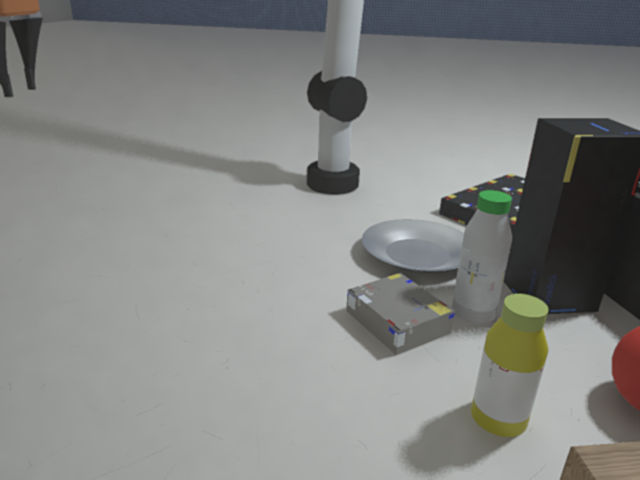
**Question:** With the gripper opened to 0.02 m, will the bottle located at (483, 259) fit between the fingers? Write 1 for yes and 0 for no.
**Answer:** 0

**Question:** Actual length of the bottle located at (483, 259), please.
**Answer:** About 0.136 m.

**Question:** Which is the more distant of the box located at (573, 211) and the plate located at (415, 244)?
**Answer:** The plate.

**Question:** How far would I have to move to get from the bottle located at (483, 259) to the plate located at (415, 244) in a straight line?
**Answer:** About 0.186 m.

